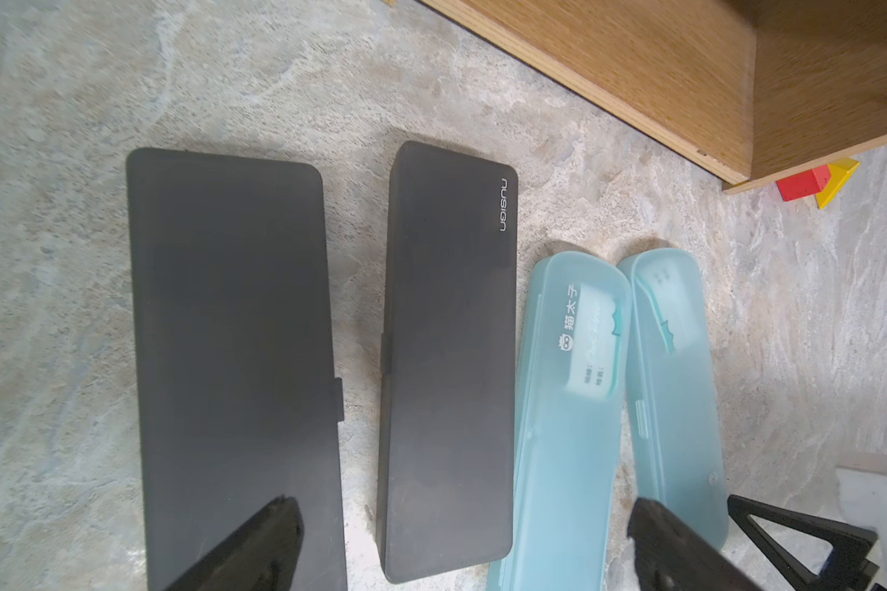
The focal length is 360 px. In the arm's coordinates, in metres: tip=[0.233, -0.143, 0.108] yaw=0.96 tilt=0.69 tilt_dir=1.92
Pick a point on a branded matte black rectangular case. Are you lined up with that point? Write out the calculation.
Branded matte black rectangular case: pixel (450, 274)
Where the gripper would land, going straight down: (395, 438)
Offset right in the image ≈ 0.027 m
Offset up in the image ≈ 0.074 m
Image right, in the arm's axes = (cos(yaw), sin(yaw)) = (cos(0.96), sin(0.96)) = (0.574, 0.819)
Image up, in the arm's axes = (-sin(yaw), cos(yaw)) = (-0.819, 0.574)
Move = offset right * image right + offset up * image up = 0.027 * (0.574, 0.819) + 0.074 * (-0.819, 0.574) = (-0.045, 0.065) m
Target = tip + move = (0.233, -0.143) + (-0.045, 0.065) = (0.188, -0.078) m
Length of the move = sqrt((-0.045)^2 + 0.065^2) = 0.079 m
Lined up (within 0.02 m)? 0.079 >= 0.02, so no
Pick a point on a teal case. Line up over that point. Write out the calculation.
Teal case: pixel (546, 577)
Where the gripper would land, going straight down: (395, 438)
Offset right in the image ≈ 0.090 m
Offset up in the image ≈ -0.083 m
Image right, in the arm's axes = (cos(yaw), sin(yaw)) = (cos(0.96), sin(0.96)) = (0.574, 0.819)
Image up, in the arm's axes = (-sin(yaw), cos(yaw)) = (-0.819, 0.574)
Move = offset right * image right + offset up * image up = 0.090 * (0.574, 0.819) + (-0.083) * (-0.819, 0.574) = (0.120, 0.026) m
Target = tip + move = (0.233, -0.143) + (0.120, 0.026) = (0.353, -0.117) m
Length of the move = sqrt(0.120^2 + 0.026^2) = 0.123 m
Lined up already (within 0.02 m)? 0.123 >= 0.02, so no
